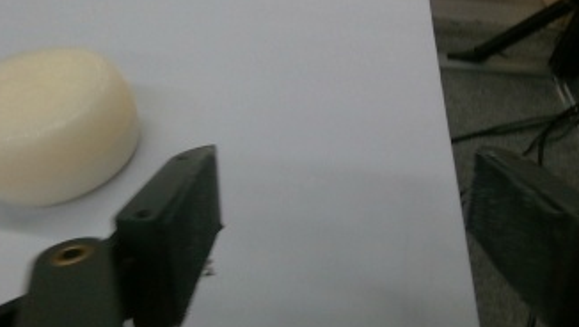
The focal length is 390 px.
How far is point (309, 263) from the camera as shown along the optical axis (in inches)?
5.21

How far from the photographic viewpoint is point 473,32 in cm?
116.7

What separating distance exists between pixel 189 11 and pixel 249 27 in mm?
48

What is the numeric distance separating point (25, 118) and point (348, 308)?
0.13 meters

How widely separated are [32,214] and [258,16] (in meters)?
0.16

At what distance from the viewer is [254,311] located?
0.12 metres

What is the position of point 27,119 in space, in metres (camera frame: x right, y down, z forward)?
(-0.091, -0.015, 0.138)

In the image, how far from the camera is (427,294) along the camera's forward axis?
122mm

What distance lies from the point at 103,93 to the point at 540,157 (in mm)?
1007

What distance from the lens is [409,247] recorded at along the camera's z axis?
133mm

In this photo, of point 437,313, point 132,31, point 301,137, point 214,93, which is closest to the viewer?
point 437,313

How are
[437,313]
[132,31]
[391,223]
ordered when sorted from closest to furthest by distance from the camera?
[437,313], [391,223], [132,31]

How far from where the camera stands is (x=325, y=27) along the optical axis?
0.23 m

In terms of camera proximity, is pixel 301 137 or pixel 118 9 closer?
pixel 301 137

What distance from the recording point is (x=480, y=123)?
0.97m

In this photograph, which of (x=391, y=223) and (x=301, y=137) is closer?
(x=391, y=223)

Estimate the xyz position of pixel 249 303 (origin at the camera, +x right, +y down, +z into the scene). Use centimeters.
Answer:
(-1.3, 4.5, 12.5)

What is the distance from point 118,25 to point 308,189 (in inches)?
6.96

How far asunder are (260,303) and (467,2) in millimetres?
1451

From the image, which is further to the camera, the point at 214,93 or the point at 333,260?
the point at 214,93

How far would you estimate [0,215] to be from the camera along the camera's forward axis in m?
0.15

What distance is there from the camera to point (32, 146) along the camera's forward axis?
134mm

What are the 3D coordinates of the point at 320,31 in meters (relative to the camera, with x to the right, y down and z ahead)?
(0.019, -0.079, 0.228)
